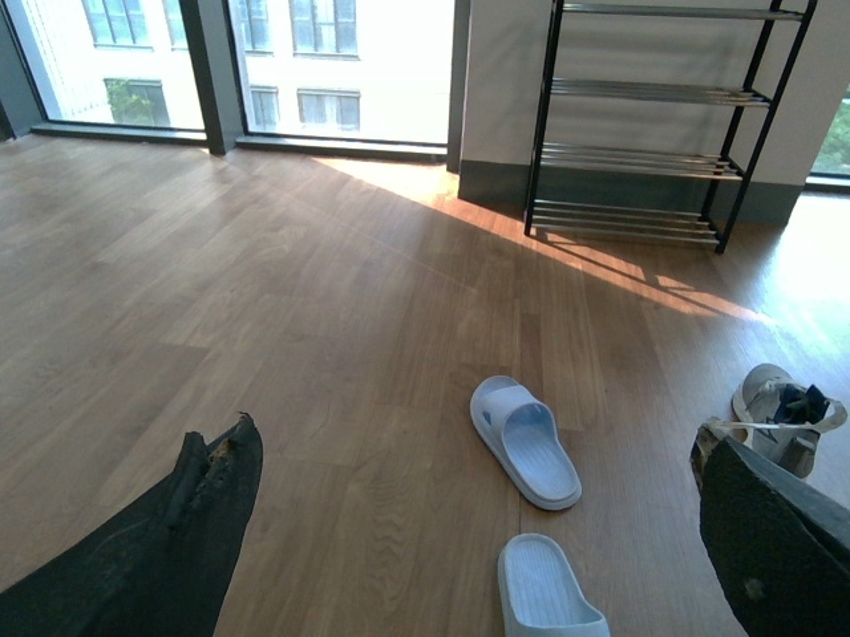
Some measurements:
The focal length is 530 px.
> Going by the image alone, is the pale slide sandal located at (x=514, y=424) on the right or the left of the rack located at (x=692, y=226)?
left
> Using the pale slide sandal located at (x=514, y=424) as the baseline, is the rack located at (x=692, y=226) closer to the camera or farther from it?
farther
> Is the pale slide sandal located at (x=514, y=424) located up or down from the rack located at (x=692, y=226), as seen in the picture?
down
